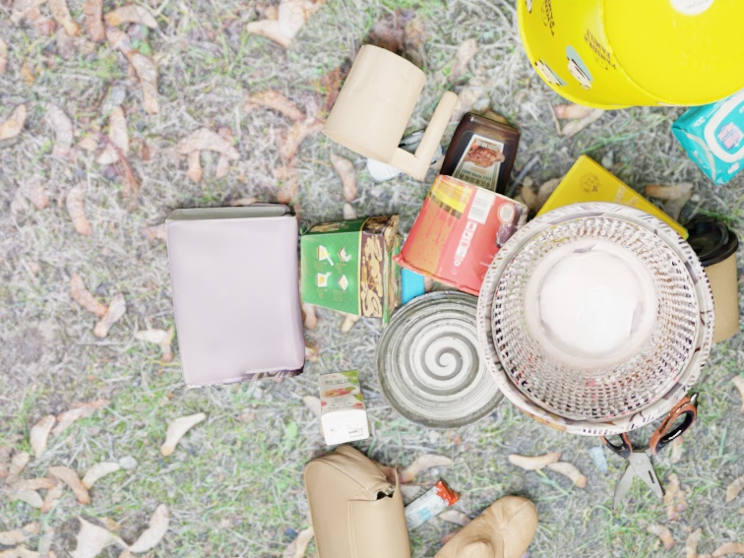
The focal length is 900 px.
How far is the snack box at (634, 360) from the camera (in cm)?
117.3
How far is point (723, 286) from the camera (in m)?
1.079
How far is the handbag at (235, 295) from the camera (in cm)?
104.7
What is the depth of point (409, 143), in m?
1.032
